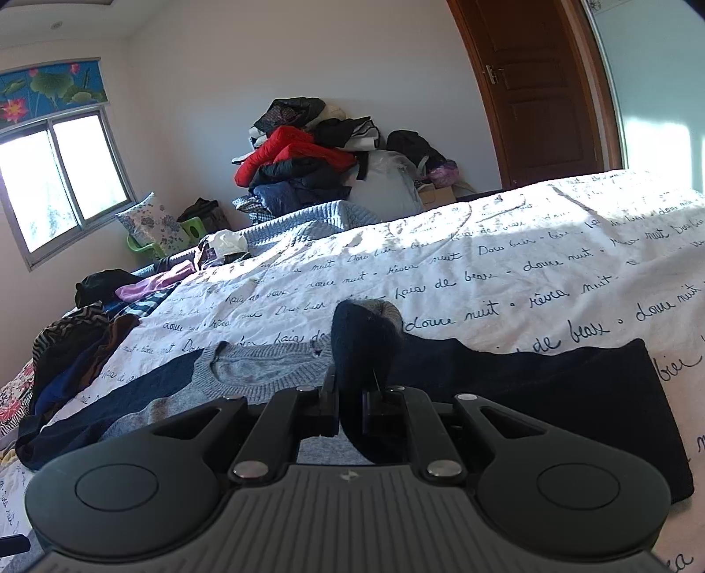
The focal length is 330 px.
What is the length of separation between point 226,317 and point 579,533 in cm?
50.7

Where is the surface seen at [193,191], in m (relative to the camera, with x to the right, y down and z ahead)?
(-1.400, -0.928, 2.655)

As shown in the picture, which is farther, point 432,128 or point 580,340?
point 432,128

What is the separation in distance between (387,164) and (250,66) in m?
1.422

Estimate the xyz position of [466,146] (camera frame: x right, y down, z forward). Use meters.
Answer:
(0.837, -1.047, 2.066)

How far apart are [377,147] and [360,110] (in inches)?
13.94

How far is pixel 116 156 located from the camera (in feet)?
6.611

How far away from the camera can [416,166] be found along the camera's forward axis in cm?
189.5

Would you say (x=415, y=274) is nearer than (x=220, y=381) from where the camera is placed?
No

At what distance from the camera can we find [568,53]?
1471mm

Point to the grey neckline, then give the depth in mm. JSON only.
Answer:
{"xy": [247, 375], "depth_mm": 332}

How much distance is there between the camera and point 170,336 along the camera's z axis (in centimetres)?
49.6

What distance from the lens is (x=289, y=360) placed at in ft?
1.067

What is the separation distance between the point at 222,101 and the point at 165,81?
2.248 feet

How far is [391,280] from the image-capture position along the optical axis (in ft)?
1.354

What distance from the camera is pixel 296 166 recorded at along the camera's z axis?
163.4 centimetres

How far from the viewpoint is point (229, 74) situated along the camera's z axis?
2.079 meters

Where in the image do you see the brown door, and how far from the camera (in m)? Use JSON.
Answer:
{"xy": [538, 88], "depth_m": 1.684}

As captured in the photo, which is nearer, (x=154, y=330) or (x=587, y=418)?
(x=587, y=418)
